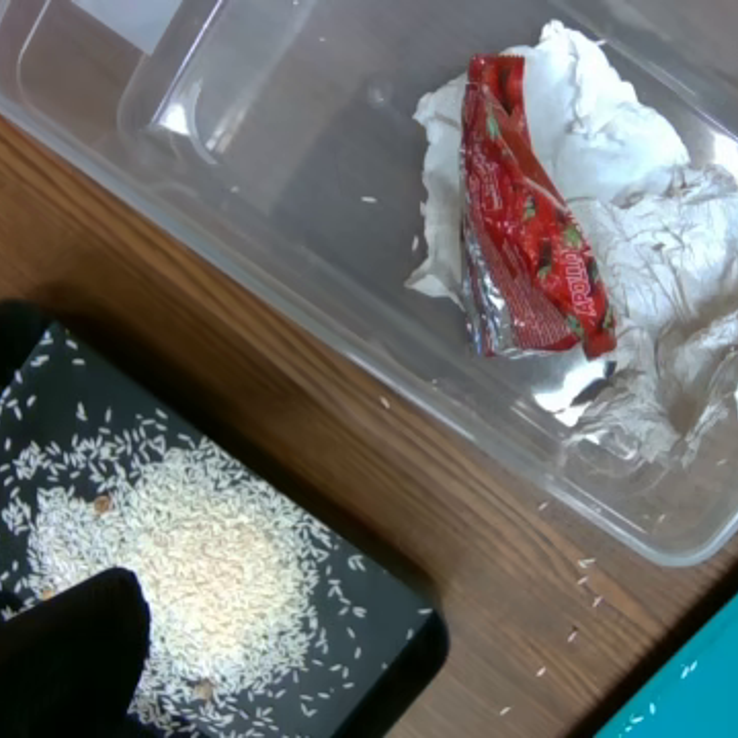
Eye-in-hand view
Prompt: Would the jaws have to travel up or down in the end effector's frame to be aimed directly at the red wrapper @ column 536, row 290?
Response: Down.

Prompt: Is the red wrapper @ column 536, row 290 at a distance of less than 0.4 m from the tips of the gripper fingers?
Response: Yes.

